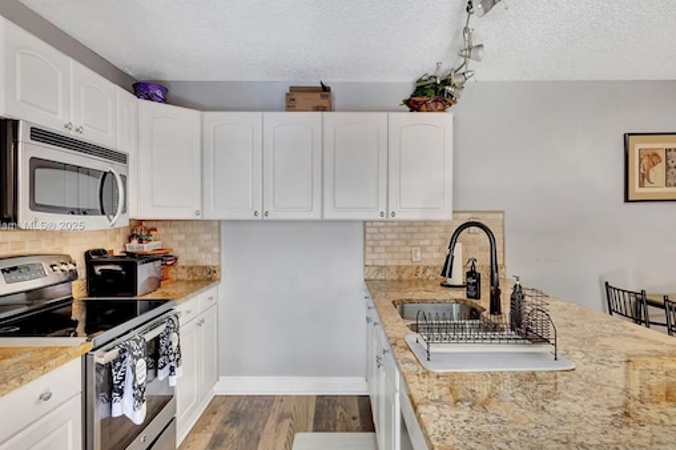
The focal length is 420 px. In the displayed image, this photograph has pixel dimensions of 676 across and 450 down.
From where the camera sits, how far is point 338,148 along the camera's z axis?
305 centimetres

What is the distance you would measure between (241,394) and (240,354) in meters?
0.31

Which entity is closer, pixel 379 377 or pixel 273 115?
pixel 379 377

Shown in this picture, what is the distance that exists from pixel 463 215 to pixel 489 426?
2.60 metres

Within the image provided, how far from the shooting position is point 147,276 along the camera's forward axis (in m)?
2.70

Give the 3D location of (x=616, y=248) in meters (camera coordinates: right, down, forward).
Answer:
(2.25, 0.19, 3.39)

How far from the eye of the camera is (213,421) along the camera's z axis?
2.91 m

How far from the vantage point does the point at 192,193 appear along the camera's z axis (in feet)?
9.90

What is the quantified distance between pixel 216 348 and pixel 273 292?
0.61 meters

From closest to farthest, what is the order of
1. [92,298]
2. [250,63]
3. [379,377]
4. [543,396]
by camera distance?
[543,396] → [379,377] → [92,298] → [250,63]

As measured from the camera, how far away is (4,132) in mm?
1632

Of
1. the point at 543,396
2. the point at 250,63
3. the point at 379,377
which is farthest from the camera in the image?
the point at 250,63

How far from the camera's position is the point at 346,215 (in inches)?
120

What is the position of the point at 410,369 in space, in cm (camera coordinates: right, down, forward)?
(22, 44, 127)

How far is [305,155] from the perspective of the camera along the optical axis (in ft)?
10.0

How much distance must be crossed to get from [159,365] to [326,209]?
1484mm

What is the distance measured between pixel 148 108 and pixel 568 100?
3.19m

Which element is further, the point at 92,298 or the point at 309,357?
the point at 309,357

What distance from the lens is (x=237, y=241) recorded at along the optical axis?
3.38m

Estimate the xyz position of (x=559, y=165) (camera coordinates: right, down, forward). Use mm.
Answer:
(1783, -476, 3383)

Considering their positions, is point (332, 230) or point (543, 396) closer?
point (543, 396)

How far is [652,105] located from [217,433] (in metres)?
4.08

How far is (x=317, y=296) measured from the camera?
11.1 feet
